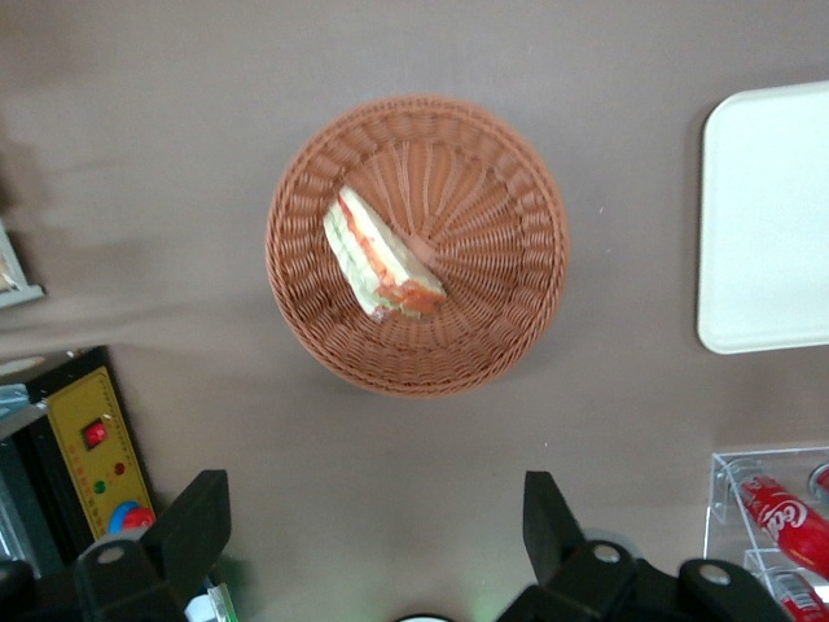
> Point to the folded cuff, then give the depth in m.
folded cuff not found
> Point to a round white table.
not in frame
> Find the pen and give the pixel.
not visible
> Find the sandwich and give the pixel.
(x=380, y=255)
